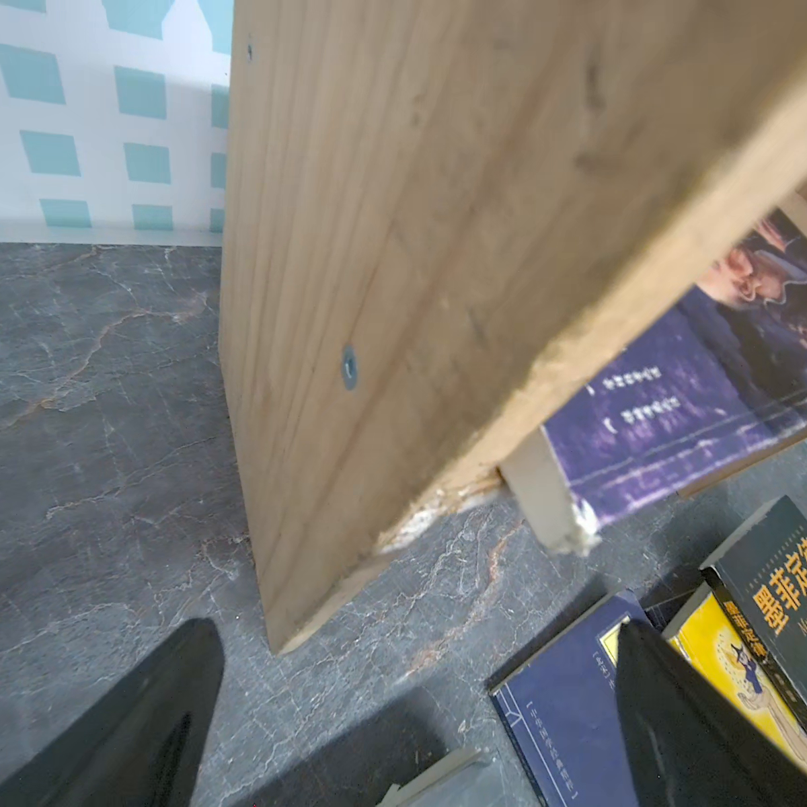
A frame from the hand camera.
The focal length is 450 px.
If the yellow book @ [700, 631] slid sideways at a constant speed, which way, right or left, would get it out of the photo later? Left
If your eyes travel up the frame, which of the topmost book @ [772, 346] or the yellow book @ [700, 631] is the final one they meet? The topmost book
If a hand at the photo's centre reaches for the topmost book @ [772, 346], does it go right or left? Right
From the camera's perspective, if the gripper moves sideways to knock the topmost book @ [772, 346] aside, is the gripper side farthest from the topmost book @ [772, 346] its left or right? Left
